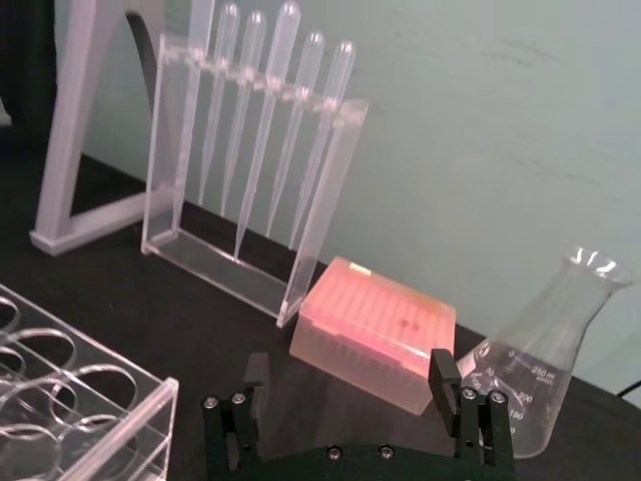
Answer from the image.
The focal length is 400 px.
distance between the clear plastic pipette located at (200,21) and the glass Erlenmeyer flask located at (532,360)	13.0 inches.
